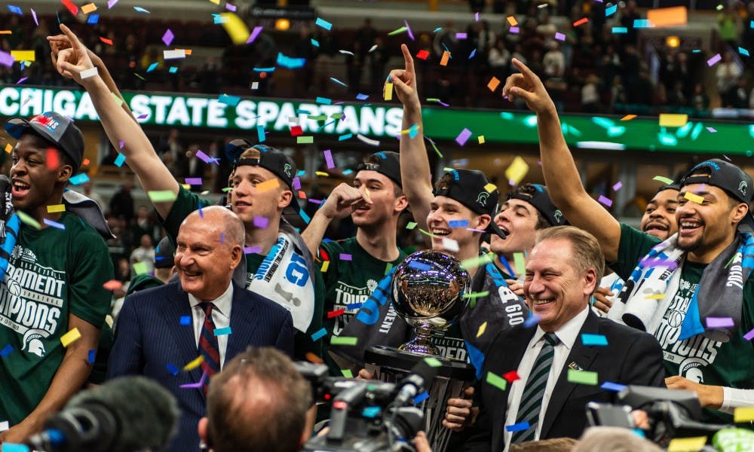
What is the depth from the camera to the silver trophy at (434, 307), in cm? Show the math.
Edges: (431, 249), (431, 354)
Real size parallel to the image plane ≈ 33.2 cm
Apparent size = 354 - 249 = 105 px
Focal length ≈ 970 px
Distance from the camera = focal length * real size / apparent size = 970 * 33.2 / 105 = 306.7 cm
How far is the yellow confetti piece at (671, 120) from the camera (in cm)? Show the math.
Edges: (658, 120), (688, 120)
Real size parallel to the image plane ≈ 14.6 cm
Apparent size = 688 - 658 = 30 px
Distance from the camera = focal length * real size / apparent size = 970 * 14.6 / 30 = 472.1 cm
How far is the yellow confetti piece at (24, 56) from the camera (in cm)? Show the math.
Edges: (10, 54), (35, 54)
Real size parallel to the image plane ≈ 11.3 cm
Apparent size = 35 - 10 = 25 px
Distance from the camera = focal length * real size / apparent size = 970 * 11.3 / 25 = 438.4 cm
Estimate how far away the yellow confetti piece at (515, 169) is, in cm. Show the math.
Edges: (525, 161), (508, 183)
Real size parallel to the image plane ≈ 14.9 cm
Apparent size = sqrt((525 - 508)^2 + (183 - 161)^2) = 28 px
Distance from the camera = focal length * real size / apparent size = 970 * 14.9 / 28 = 516.2 cm
